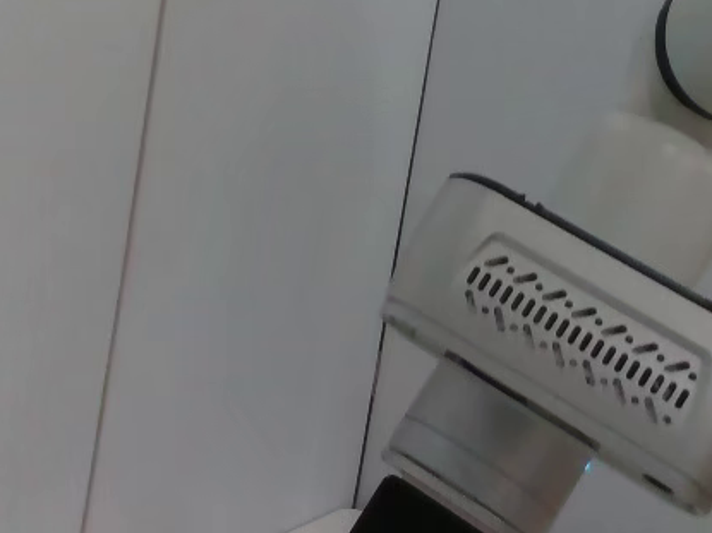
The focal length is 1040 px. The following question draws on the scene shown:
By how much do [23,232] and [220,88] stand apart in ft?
0.62

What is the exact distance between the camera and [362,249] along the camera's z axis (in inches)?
36.52

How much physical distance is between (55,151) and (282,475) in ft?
1.29

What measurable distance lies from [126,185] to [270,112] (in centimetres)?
16.2

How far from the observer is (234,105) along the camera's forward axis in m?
0.70

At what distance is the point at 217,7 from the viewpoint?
668mm

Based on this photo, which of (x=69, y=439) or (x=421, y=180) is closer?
(x=69, y=439)

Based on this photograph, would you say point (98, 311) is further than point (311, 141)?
No

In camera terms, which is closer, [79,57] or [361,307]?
[79,57]

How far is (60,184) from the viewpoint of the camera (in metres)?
0.56

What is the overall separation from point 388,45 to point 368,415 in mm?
349

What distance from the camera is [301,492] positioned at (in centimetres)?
89.9

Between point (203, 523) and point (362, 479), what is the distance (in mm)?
272

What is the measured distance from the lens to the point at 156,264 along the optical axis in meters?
0.66

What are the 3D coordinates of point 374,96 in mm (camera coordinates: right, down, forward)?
(16, -146, 898)

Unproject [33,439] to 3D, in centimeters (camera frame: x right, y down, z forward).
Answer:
(-17.6, 9.5, 58.1)

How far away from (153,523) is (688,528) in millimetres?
459

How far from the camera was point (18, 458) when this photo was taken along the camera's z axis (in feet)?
1.88

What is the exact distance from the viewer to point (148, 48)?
2.009 ft

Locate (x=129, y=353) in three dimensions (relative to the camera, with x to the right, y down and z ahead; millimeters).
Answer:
(-138, 54, 644)

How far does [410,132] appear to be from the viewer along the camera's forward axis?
0.98 metres
